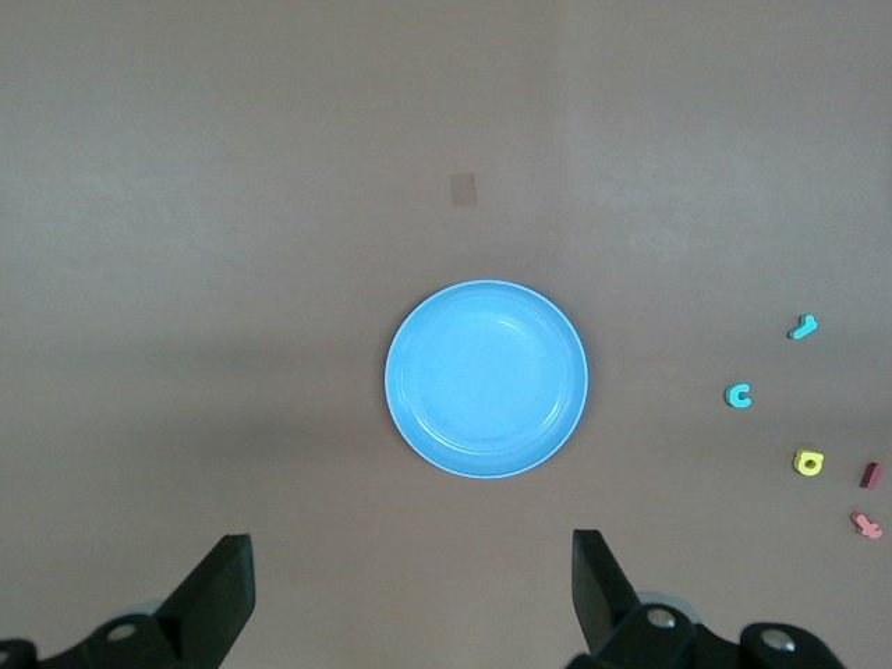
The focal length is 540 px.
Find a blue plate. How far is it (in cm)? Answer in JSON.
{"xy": [488, 370], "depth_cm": 54.6}
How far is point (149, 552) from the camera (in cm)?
57.9
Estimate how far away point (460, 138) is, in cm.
51.8
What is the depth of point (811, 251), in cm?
53.3
